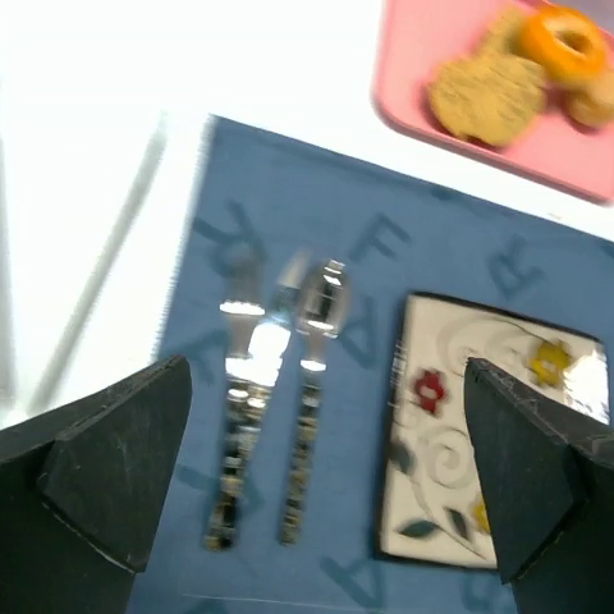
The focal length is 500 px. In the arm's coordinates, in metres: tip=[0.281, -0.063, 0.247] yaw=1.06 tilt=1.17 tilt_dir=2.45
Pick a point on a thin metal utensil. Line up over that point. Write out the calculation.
Thin metal utensil: pixel (325, 293)
Going straight down, the gripper lands at: (213, 408)
Error right in the image ≈ 0.076 m
Error up in the image ≈ 0.089 m
Image right, in the arm's axes = (cos(yaw), sin(yaw)) = (cos(1.06), sin(1.06)) = (0.489, 0.872)
Image up, in the arm's axes = (-sin(yaw), cos(yaw)) = (-0.872, 0.489)
Move = error right × image right + error up × image up = 0.076 × (0.489, 0.872) + 0.089 × (-0.872, 0.489) = (-0.040, 0.110) m
New position = tip + move = (0.281, -0.063) + (-0.040, 0.110) = (0.241, 0.047) m
Length of the move = √((-0.040)² + 0.110²) = 0.117 m
Lined up already (within 0.02 m)? 0.117 ≥ 0.02, so no
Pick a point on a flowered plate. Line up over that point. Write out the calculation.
Flowered plate: pixel (434, 514)
Going straight down, the gripper lands at: (213, 408)
Error right in the image ≈ 0.172 m
Error up in the image ≈ -0.079 m
Image right, in the arm's axes = (cos(yaw), sin(yaw)) = (cos(1.06), sin(1.06)) = (0.489, 0.872)
Image up, in the arm's axes = (-sin(yaw), cos(yaw)) = (-0.872, 0.489)
Move = error right × image right + error up × image up = 0.172 × (0.489, 0.872) + (-0.079) × (-0.872, 0.489) = (0.153, 0.111) m
New position = tip + move = (0.281, -0.063) + (0.153, 0.111) = (0.434, 0.048) m
Length of the move = √(0.153² + 0.111²) = 0.189 m
Lined up already (within 0.02 m)? 0.189 ≥ 0.02, so no
